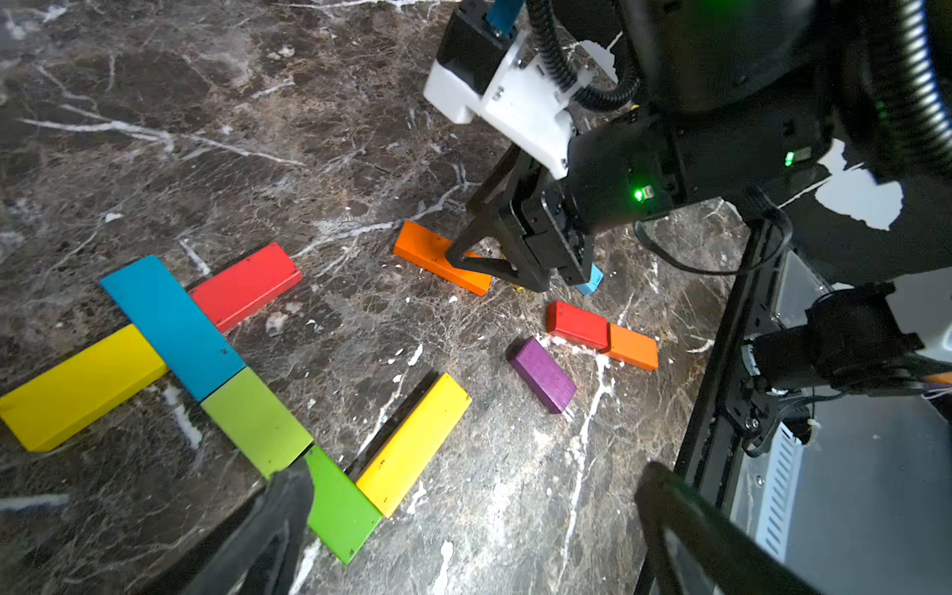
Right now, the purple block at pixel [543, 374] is 20cm from the gripper tips.
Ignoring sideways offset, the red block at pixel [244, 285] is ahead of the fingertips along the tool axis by 14cm.
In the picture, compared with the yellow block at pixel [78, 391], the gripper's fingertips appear lower.
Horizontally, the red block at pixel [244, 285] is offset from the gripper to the left.
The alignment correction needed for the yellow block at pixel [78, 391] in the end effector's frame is 21cm left and 4cm down.
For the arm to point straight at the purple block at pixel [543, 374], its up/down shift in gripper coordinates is 10cm down.
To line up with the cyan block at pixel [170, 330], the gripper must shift left.
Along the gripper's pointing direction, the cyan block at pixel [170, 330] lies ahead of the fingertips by 11cm.
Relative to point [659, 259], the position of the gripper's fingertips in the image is lower.
